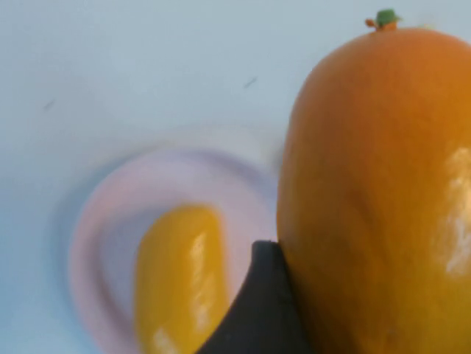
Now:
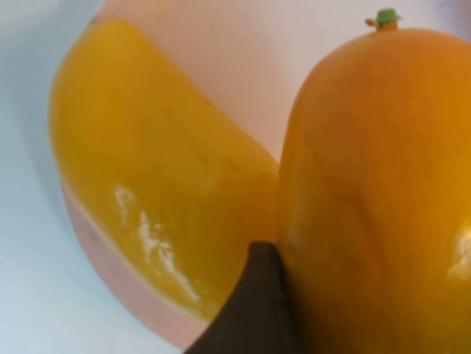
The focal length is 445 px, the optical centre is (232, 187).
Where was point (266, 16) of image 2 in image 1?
[165, 203]
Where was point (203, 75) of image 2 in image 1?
[138, 238]
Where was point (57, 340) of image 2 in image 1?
out of view
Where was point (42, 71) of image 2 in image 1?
[53, 251]
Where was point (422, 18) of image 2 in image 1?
[243, 191]
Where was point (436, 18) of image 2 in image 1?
[250, 189]
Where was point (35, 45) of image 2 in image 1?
[49, 237]
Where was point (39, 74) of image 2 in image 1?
[52, 253]
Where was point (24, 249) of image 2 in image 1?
out of view
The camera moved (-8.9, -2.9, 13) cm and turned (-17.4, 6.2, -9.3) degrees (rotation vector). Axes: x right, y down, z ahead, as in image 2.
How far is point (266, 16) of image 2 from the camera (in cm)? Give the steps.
In image 1: (165, 203)
Lens distortion: small
Corrected for the turn = (165, 203) rotated by (17.4, -6.2, 9.3) degrees = (120, 48)
Shift in x = 120 - 266 = -146 px
Pixels from centre = 120 - 232 = -112 px
Depth = (focal length * move right - pixels from centre * move ahead) / shift = (445 * (-8.9) - (-112) * 13) / (-146) = (-3960.5 - (-1456)) / (-146) = -2504.5 / (-146) = 17.2 cm
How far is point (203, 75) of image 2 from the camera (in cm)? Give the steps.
In image 1: (138, 238)
Lens distortion: small
Corrected for the turn = (138, 238) rotated by (17.4, -6.2, 9.3) degrees = (88, 81)
Shift in x = 88 - 203 = -115 px
Pixels from centre = 88 - 232 = -144 px
Depth = (focal length * move right - pixels from centre * move ahead) / shift = (445 * (-8.9) - (-144) * 13) / (-115) = (-3960.5 - (-1872)) / (-115) = -2088.5 / (-115) = 18.2 cm
